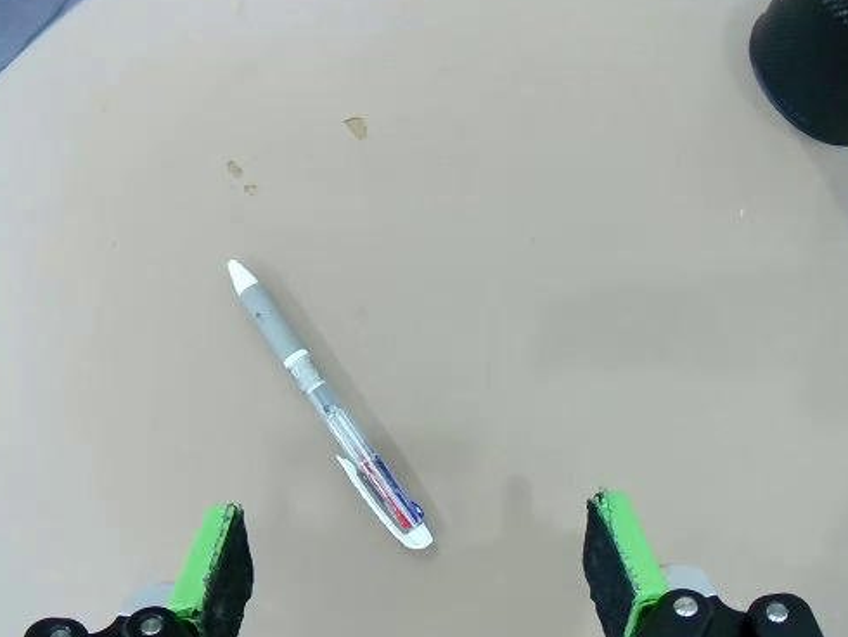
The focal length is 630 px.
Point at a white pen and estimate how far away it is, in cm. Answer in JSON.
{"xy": [329, 412], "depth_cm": 24.3}
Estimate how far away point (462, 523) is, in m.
0.238
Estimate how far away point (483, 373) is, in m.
0.244
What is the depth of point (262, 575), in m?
0.247
